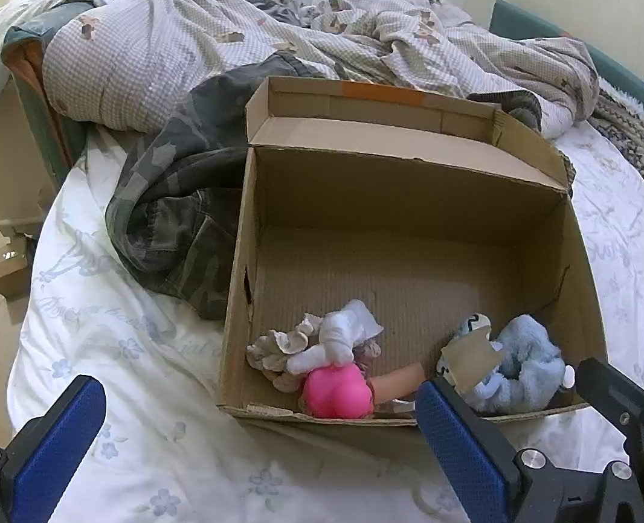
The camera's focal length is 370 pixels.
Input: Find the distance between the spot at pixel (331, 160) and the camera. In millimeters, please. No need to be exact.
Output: 266 millimeters
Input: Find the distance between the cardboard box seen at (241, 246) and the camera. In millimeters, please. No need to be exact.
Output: 221 millimeters
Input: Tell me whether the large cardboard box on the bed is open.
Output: Yes, it's open.
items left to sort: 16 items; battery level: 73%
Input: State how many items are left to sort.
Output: 16 items
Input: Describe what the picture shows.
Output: An open cardboard box holding a few soft-looking items, including a bright pink one and a light blue plush one, sits on a bed with floral sheets beside a camouflage garment, with blue-padded gripper fingers in the foreground.
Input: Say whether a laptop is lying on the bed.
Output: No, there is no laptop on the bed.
